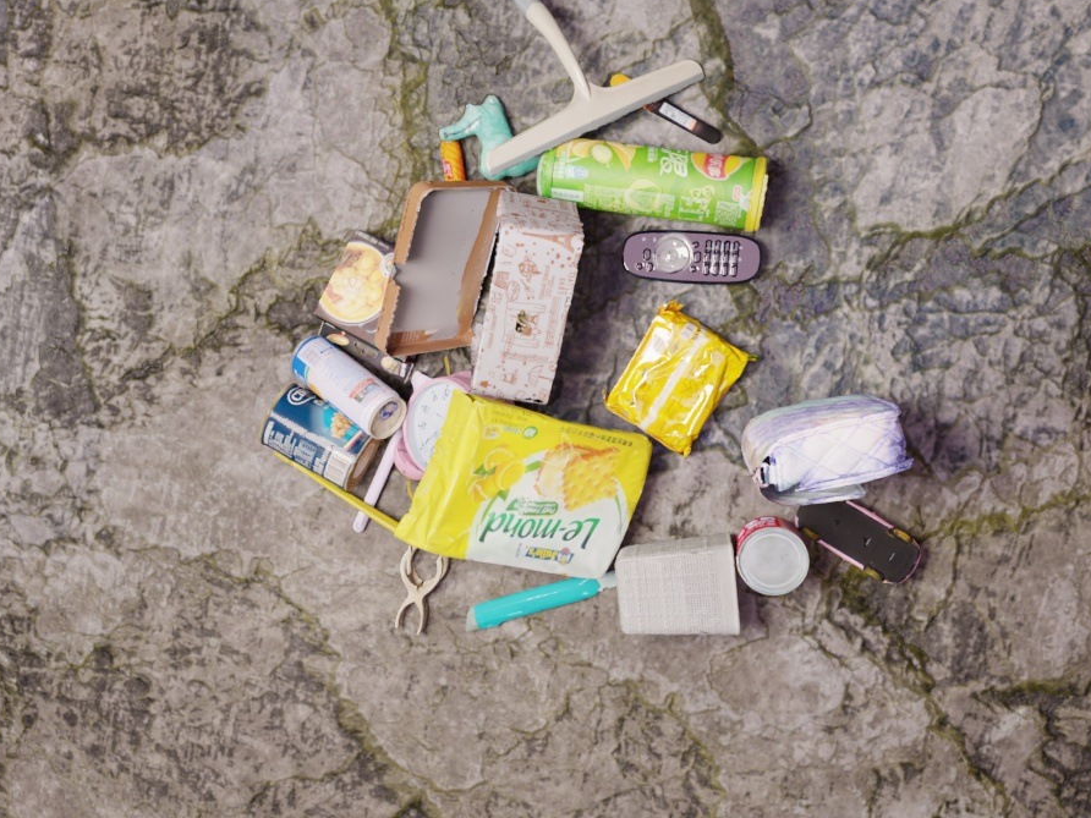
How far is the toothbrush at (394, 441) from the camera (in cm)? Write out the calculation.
Opposite edges: (423, 372), (354, 531)
Physical size parallel to the image plane ≈ 18.7 cm
Apparent size = sqrt((423 - 354)^2 + (531 - 372)^2) = 173 px
Focal length ≈ 1120 px
Depth = focal length * physical size / apparent size = 1120 * 18.7 / 173 = 121.1 cm
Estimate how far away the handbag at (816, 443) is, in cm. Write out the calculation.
Opposite edges: (744, 461), (904, 438)
Physical size parallel to the image plane ≈ 14.9 cm
Apparent size = sqrt((904 - 744)^2 + (461 - 438)^2) = 162 px
Depth = focal length * physical size / apparent size = 1120 * 14.9 / 162 = 103.0 cm
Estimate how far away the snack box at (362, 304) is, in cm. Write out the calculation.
Opposite edges: (356, 231), (404, 384)
Physical size parallel to the image plane ≈ 17.0 cm
Apparent size = sqrt((404 - 356)^2 + (384 - 231)^2) = 160 px
Depth = focal length * physical size / apparent size = 1120 * 17.0 / 160 = 119.0 cm
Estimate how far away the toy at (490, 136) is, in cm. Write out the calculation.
Opposite edges: (468, 104), (517, 176)
Physical size parallel to the image plane ≈ 9.0 cm
Apparent size = sqrt((517 - 468)^2 + (176 - 104)^2) = 87 px
Depth = focal length * physical size / apparent size = 1120 * 9.0 / 87 = 115.9 cm
